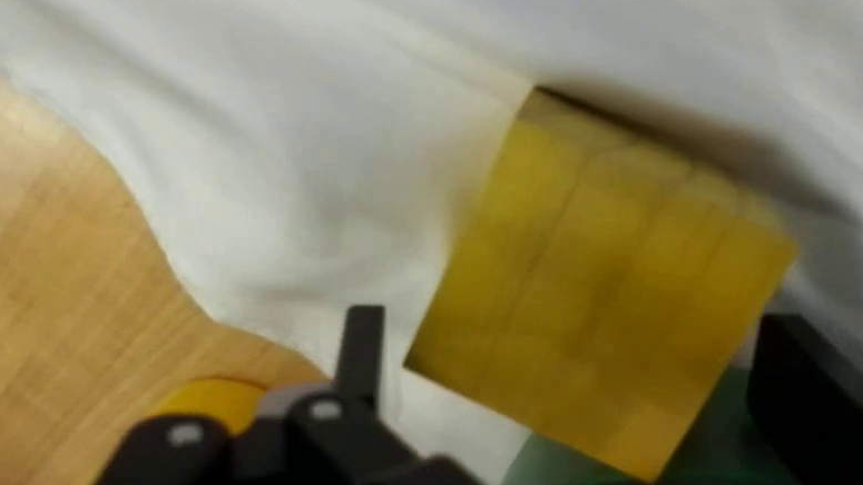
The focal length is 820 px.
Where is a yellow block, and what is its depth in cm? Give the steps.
Pixel: (605, 281)
Edges: (461, 220), (733, 356)
Size in the image = √((733 − 461)² + (356 − 220)²) = 304 px
True size ≈ 5.0 cm
Distance from the camera = focal length × true size / size in the image = 820 × 5.0 / 304 = 13.5 cm
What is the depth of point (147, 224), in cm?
21.9
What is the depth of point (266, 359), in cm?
23.2
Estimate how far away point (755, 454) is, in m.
0.15
